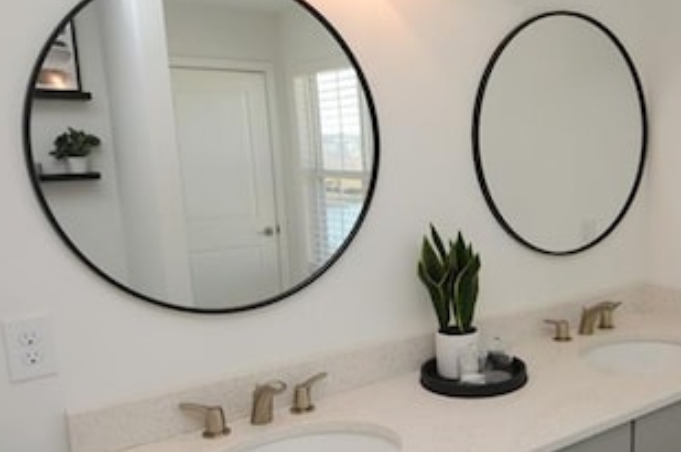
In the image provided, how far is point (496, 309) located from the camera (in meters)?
1.90

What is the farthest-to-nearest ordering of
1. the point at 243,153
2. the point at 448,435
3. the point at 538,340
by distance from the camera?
the point at 538,340 > the point at 243,153 > the point at 448,435

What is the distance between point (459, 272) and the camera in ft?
5.46

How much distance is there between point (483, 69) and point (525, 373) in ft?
2.81

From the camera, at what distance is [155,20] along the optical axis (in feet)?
4.85

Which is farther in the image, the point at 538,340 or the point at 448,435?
the point at 538,340

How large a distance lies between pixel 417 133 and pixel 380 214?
0.80 feet

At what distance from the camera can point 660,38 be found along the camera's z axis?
2043 millimetres

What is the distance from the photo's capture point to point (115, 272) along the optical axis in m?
1.45

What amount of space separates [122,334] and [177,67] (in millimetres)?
578

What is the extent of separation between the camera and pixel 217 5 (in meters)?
1.53

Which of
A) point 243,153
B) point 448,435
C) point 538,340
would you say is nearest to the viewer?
point 448,435

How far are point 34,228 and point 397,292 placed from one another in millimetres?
823

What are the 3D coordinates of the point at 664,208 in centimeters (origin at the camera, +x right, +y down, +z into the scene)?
(111, -6, 207)

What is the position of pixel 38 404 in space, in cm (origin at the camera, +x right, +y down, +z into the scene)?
(-57, 35, 141)

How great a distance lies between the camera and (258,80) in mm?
1594

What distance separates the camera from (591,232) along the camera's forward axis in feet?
6.64

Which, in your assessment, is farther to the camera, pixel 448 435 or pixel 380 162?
pixel 380 162

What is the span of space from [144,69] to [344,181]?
0.51m

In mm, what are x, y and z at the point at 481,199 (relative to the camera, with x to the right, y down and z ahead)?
(413, -76, 1842)

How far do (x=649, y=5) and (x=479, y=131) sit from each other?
84 cm

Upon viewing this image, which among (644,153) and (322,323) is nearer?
(322,323)

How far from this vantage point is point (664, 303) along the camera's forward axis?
2.08 metres
